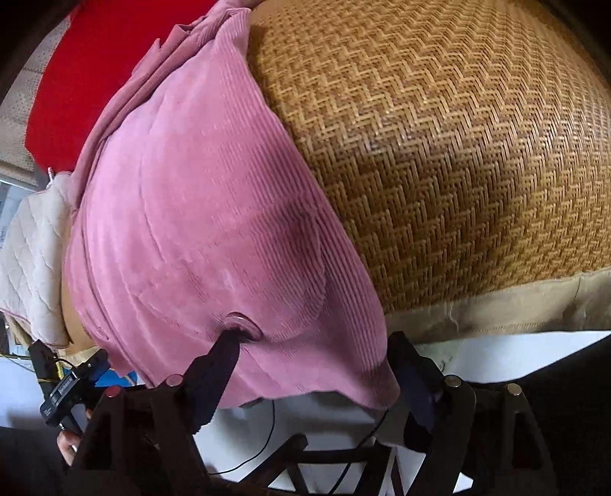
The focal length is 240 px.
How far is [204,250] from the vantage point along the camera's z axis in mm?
102

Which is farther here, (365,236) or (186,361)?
(186,361)

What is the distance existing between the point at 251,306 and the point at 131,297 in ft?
0.380

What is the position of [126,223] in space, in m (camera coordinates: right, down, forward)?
(-0.126, -0.032, 0.126)

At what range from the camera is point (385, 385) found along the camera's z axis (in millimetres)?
98

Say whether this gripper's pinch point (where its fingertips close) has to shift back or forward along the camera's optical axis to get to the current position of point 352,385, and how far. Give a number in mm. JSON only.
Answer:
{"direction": "back", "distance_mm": 26}

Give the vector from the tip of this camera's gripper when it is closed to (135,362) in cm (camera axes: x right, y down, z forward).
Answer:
(-15.8, 4.7, 3.2)

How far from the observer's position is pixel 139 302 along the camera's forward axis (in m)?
0.138

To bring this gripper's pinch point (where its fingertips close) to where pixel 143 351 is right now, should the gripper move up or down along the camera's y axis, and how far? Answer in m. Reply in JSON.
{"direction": "down", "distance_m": 0.031}

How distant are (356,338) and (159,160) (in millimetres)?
137

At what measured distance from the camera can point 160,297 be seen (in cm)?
12.4

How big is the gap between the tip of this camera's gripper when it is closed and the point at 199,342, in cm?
6.9

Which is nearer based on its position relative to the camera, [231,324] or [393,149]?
[393,149]

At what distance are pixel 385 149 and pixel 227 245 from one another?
0.239 feet

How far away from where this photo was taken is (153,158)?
105mm

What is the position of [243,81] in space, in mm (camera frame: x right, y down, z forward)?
(-28, -82, 76)

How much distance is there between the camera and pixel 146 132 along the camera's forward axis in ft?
0.351

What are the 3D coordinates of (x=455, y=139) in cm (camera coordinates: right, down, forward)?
(5.2, -4.6, 6.3)

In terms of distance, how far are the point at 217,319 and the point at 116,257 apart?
0.361ft

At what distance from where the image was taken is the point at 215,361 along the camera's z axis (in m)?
0.085

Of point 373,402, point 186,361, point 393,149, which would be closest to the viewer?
point 393,149

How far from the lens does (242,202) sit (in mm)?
88

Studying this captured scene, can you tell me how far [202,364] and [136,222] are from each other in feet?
0.343

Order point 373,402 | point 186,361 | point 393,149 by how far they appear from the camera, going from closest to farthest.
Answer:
point 393,149
point 373,402
point 186,361

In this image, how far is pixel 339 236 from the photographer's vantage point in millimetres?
80

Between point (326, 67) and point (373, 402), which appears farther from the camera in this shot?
point (373, 402)

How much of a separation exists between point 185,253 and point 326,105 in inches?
3.71
